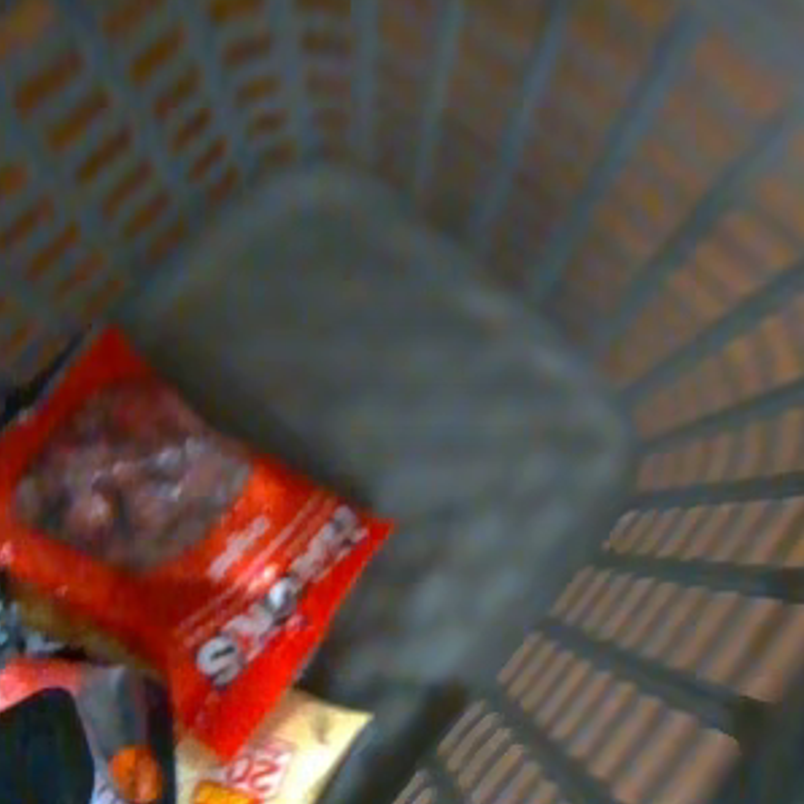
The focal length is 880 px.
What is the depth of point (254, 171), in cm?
38.4
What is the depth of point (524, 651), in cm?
37.0
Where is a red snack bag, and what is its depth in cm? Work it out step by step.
Location: (190, 551)
Edges: (9, 427), (313, 647)
Size in pixels = √((313 - 9)² + (647 - 427)²) = 375 px
True size ≈ 14.5 cm
Depth = focal length × true size / size in pixels = 880 × 14.5 / 375 = 34.0 cm
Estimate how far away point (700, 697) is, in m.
0.218
